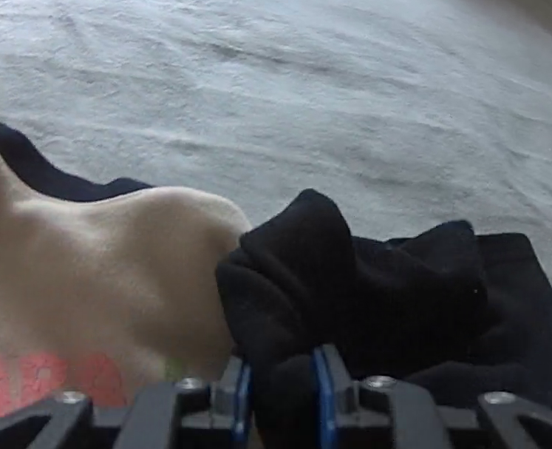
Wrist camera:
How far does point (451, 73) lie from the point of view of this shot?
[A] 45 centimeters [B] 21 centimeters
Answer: [A]
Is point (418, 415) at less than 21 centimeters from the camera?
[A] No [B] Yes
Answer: [B]
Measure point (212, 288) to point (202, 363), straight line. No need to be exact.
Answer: 3 centimeters.
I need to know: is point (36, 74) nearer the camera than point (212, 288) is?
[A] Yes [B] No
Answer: [B]
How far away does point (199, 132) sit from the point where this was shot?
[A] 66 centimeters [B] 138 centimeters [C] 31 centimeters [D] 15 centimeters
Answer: [C]
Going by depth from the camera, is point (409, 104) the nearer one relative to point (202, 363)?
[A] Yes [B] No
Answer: [B]
